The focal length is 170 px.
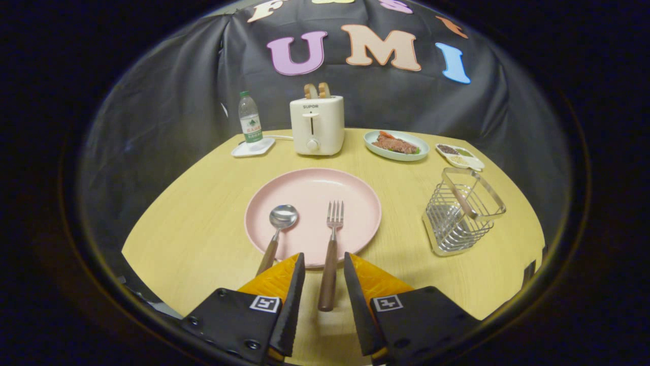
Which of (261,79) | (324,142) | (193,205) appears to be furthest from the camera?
(261,79)

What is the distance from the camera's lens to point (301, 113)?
0.361 metres

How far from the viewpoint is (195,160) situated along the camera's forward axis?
65.5 cm

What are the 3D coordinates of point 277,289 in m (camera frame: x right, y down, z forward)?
(-0.032, 0.071, 0.082)

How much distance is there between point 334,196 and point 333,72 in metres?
0.668

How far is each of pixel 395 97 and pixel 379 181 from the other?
1.828 ft

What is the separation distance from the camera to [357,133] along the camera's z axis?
61.0 cm

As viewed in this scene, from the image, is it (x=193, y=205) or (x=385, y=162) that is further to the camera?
(x=385, y=162)

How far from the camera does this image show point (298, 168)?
40.7 cm

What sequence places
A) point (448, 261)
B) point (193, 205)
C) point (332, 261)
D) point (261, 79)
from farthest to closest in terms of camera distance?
point (261, 79)
point (193, 205)
point (448, 261)
point (332, 261)

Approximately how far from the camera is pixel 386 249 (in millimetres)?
212

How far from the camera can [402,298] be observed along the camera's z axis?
62 millimetres

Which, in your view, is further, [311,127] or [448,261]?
[311,127]

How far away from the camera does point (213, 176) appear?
0.400 metres

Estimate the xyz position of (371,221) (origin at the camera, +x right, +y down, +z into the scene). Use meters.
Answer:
(0.064, 0.054, 0.238)

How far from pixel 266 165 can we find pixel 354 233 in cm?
32.1

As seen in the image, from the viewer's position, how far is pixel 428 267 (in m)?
0.179

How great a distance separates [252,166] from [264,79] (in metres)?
0.578

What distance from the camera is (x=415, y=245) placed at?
8.37 inches

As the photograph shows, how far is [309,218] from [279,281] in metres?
0.171

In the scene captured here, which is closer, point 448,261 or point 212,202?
point 448,261

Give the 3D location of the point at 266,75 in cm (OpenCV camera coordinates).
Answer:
(-30.2, -63.5, 58.2)

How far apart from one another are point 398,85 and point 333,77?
11.66 inches
